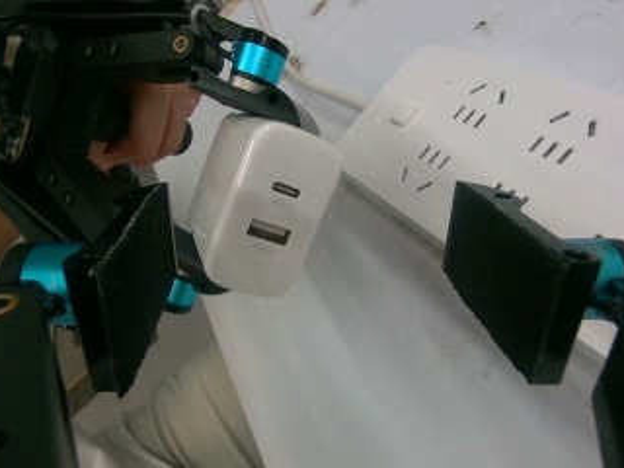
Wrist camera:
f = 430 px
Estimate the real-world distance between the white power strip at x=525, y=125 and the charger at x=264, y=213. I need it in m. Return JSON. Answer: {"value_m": 0.137}
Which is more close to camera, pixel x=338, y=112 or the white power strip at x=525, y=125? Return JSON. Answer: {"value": "white power strip at x=525, y=125"}
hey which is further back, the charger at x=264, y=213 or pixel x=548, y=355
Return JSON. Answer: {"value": "charger at x=264, y=213"}
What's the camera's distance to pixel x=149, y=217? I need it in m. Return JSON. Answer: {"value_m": 0.094}
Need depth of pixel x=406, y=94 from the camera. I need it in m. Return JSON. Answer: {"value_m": 0.237}
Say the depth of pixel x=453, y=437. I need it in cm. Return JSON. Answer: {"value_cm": 18.3}
